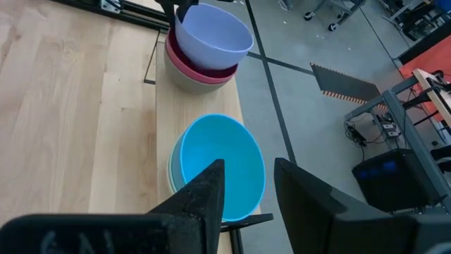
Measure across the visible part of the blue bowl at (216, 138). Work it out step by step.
Real size ≈ 14.1 cm
Opposite edges: (178, 139), (263, 190)
Size in the image = √((263 - 178)² + (190 - 139)²) = 99 px
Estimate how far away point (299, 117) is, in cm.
228.8
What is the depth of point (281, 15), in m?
3.180
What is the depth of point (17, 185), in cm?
40.7
